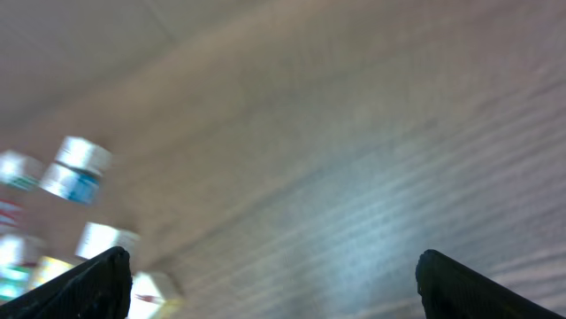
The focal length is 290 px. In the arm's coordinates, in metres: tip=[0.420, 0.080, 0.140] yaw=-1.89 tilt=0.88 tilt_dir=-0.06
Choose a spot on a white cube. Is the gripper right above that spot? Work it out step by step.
White cube: pixel (81, 155)
Spot straight below the gripper: (335, 276)
Gap right in the image ≈ -0.278 m
Gap up in the image ≈ 0.125 m
Image right, in the arm's axes = (cos(yaw), sin(yaw)) = (cos(-1.89), sin(-1.89)) = (-0.314, -0.949)
Image up, in the arm's axes = (-sin(yaw), cos(yaw)) = (0.949, -0.314)
Move = gap right × image right + gap up × image up = -0.278 × (-0.314, -0.949) + 0.125 × (0.949, -0.314) = (0.206, 0.225) m
Goal = tip + move = (0.420, 0.080) + (0.206, 0.225) = (0.626, 0.305) m
Length of the move = √(0.206² + 0.225²) = 0.305 m
Lined up (within 0.02 m)? 0.305 ≥ 0.02, so no
